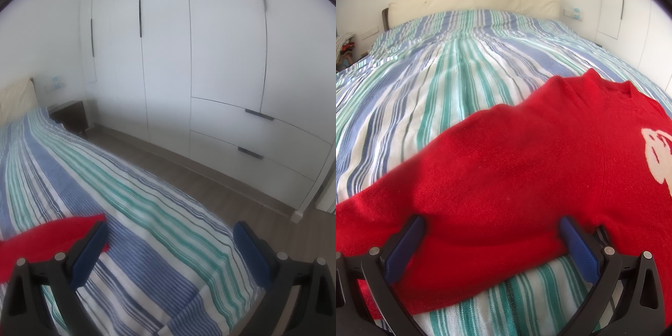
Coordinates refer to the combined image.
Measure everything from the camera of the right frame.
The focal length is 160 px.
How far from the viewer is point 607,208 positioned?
92mm

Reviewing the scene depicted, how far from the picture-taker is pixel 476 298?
0.199 feet

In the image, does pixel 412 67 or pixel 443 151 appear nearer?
pixel 443 151

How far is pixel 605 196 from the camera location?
96mm

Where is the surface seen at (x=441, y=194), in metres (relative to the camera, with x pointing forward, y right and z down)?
(0.079, -0.033, 0.014)

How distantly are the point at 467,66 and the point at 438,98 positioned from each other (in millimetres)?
104

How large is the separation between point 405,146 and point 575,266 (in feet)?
0.470

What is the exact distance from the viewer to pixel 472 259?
71mm

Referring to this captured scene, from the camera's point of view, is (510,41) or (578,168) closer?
(578,168)

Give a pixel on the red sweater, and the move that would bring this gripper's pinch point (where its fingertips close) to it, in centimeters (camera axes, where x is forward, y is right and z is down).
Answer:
[519, 181], offset (-4.0, 1.9, -3.1)

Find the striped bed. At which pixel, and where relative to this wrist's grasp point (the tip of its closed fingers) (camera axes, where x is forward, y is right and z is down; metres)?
(416, 90), offset (0.029, -0.095, -0.134)

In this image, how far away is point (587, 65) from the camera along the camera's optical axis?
11.04 inches

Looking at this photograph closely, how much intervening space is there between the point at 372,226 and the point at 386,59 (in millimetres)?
563

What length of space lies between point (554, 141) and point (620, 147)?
0.079 meters

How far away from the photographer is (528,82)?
173 mm

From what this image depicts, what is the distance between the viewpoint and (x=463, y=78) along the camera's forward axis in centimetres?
17.3

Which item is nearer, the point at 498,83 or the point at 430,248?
the point at 430,248

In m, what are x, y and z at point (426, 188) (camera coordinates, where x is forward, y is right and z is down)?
(0.080, -0.042, 0.011)

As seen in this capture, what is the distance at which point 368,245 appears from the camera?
0.203ft
